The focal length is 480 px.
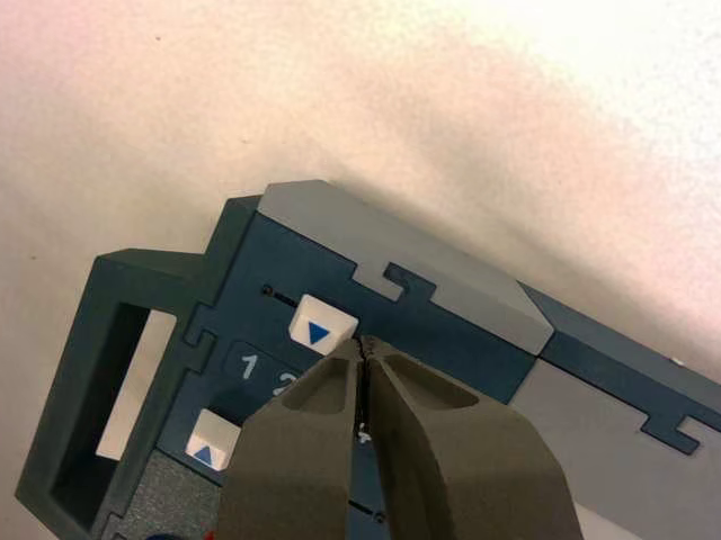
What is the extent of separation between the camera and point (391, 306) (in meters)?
0.154

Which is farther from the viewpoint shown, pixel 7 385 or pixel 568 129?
pixel 7 385

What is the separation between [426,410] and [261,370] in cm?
8.9

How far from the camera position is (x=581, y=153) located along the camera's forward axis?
21.8 cm

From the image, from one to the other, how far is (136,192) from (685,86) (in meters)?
0.263

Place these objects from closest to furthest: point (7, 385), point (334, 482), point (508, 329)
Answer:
1. point (334, 482)
2. point (508, 329)
3. point (7, 385)

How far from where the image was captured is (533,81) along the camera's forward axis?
0.215 m

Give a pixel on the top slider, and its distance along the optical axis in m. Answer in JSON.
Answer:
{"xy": [322, 326], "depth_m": 0.152}

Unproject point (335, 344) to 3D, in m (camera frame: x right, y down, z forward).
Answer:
(-0.008, 0.024, 0.152)

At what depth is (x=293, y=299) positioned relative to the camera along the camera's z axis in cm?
15.7

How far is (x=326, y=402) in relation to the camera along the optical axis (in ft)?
0.300

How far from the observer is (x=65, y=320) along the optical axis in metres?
0.273

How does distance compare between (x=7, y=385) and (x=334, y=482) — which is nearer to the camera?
(x=334, y=482)

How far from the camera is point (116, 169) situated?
0.249 meters

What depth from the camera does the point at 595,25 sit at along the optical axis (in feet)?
0.680

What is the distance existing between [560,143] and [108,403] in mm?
227

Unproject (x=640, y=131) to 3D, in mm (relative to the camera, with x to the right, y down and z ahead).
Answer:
(121, -61, 213)

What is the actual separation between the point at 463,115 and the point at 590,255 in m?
0.088
